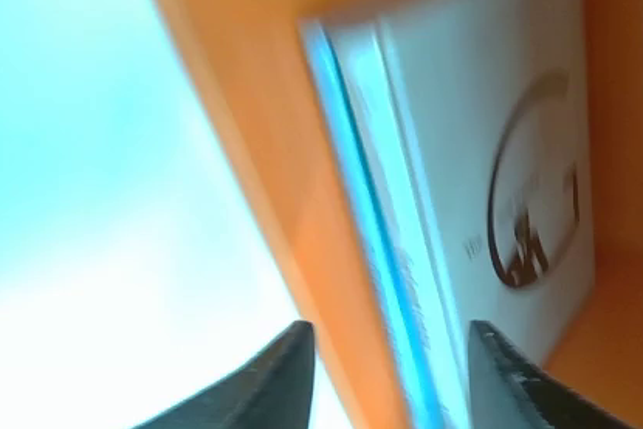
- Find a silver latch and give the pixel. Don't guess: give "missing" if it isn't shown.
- missing
- Find a pale book and give the pixel. Don't guess: give "missing" if it isn't shown.
- column 532, row 107
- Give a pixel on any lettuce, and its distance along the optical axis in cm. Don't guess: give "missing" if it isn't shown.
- missing
